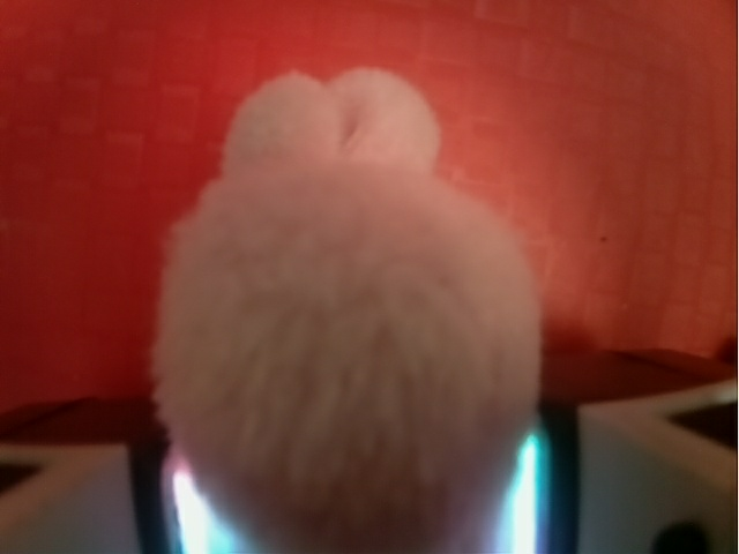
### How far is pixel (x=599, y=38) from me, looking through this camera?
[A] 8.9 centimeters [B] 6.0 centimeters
[B] 6.0 centimeters

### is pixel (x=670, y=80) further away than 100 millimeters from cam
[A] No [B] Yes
[A] No

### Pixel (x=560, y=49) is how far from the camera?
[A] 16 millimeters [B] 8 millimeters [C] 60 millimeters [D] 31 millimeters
[C] 60 millimeters

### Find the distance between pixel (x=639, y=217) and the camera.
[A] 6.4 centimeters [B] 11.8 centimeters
[A] 6.4 centimeters

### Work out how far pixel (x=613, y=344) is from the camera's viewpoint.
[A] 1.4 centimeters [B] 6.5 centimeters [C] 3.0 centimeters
[B] 6.5 centimeters

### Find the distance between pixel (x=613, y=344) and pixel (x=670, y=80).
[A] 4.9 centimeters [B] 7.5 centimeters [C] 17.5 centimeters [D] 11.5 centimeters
[A] 4.9 centimeters

